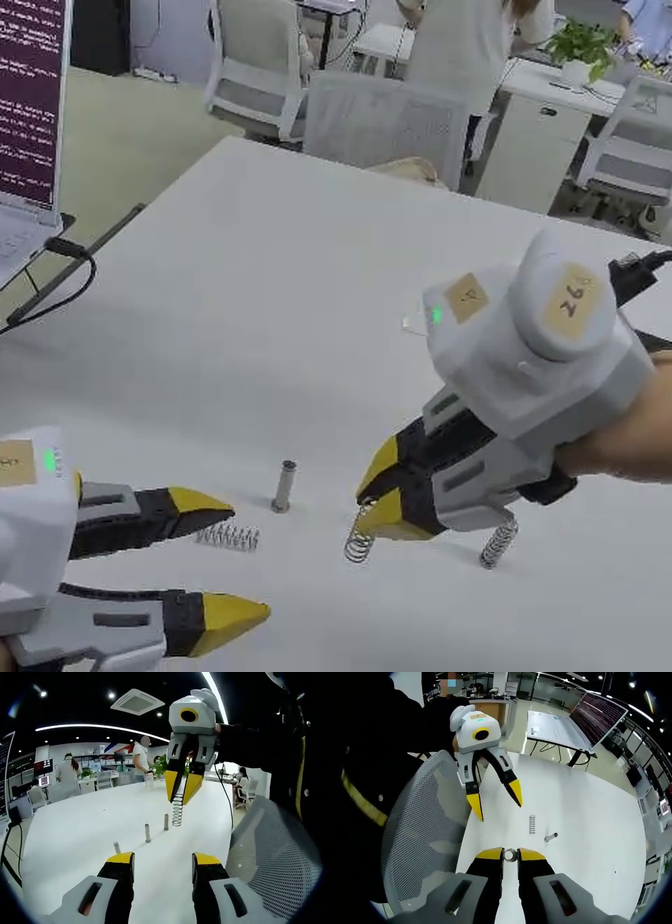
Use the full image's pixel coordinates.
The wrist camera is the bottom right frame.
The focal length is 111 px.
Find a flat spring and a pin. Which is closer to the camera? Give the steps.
Flat spring: pixel (533, 824), depth ≈ 30.4 cm
Pin: pixel (550, 837), depth ≈ 24.9 cm
Depths: 24.9 < 30.4
Closer: pin
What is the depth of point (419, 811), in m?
0.179
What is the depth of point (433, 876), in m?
0.179
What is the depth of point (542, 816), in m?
0.319
